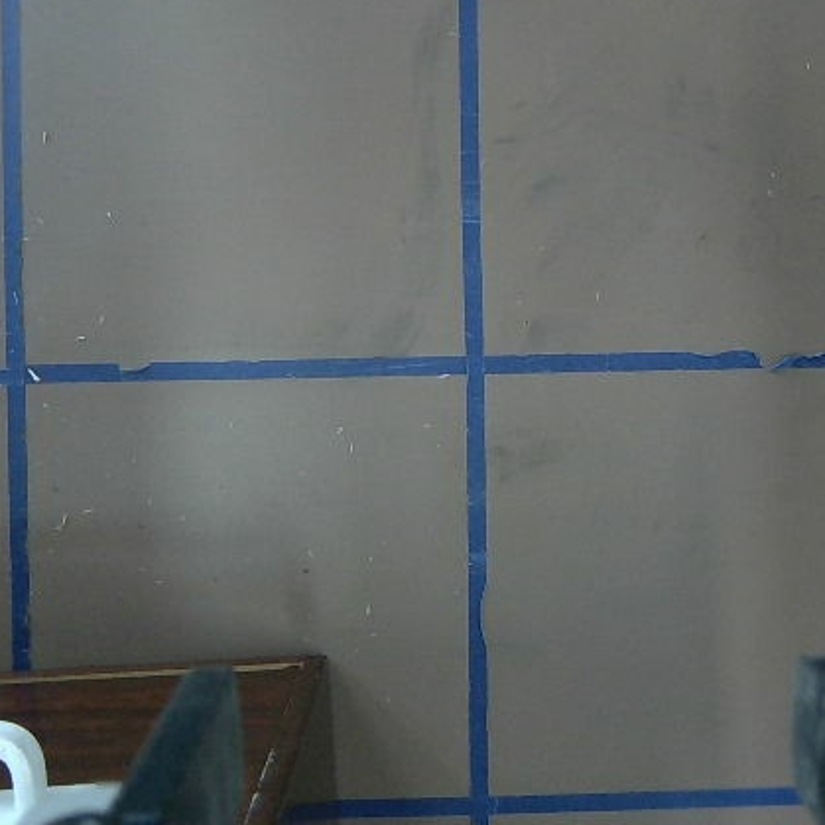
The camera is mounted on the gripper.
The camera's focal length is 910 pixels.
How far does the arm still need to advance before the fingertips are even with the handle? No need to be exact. Around 186 millimeters.
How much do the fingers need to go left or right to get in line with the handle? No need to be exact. 185 millimeters to the left.
